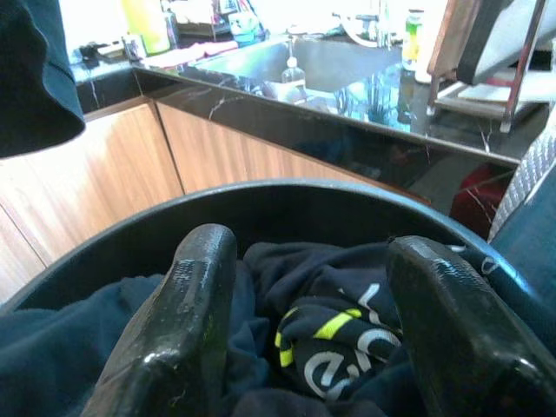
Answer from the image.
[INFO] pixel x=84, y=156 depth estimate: 111.0 cm.
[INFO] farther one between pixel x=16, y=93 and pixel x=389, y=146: Pixel x=389, y=146.
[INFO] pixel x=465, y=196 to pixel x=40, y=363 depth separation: 34.2 cm.
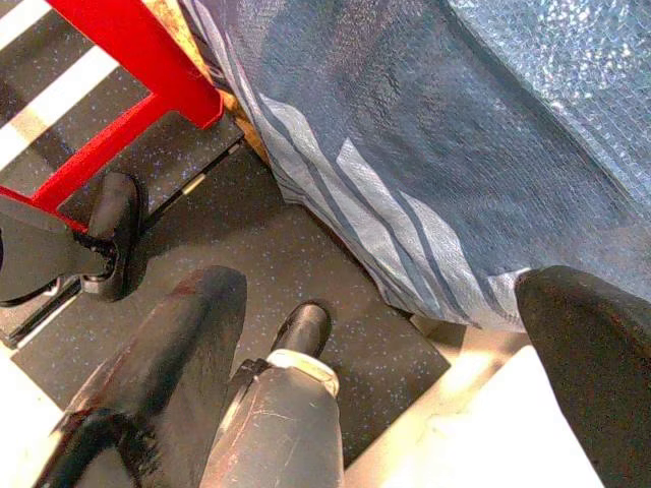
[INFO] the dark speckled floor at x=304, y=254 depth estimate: 63.4 cm.
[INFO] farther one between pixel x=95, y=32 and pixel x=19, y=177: Pixel x=19, y=177.
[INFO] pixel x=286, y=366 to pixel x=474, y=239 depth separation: 6.7 cm.
